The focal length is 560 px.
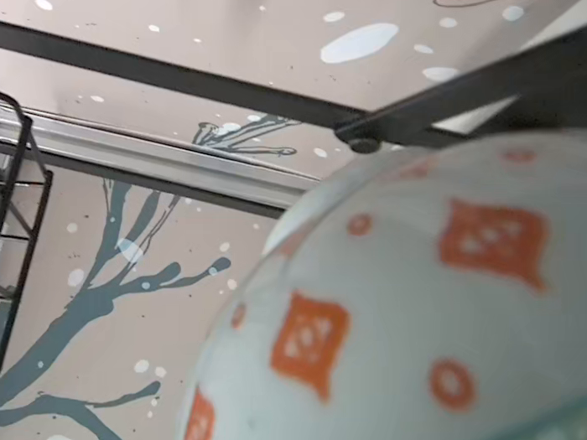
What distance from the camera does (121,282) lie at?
1.976 feet

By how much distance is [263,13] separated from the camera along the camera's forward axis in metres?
0.373

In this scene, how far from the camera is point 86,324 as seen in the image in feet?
1.923

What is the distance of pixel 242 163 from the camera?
62.7cm

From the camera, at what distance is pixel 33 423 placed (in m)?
0.557

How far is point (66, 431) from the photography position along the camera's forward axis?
56.5 cm

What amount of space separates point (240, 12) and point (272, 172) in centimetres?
27.3

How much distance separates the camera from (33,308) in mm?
574

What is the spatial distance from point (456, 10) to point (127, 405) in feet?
1.527

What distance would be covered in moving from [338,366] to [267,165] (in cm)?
56.0

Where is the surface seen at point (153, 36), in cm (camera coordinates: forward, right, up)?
(41.6, -10.9, 13.3)

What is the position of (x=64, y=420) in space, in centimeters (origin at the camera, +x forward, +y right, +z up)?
(56.6, -23.7, -19.3)

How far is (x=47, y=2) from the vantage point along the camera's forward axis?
390 mm

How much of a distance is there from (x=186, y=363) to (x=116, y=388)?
0.077 m
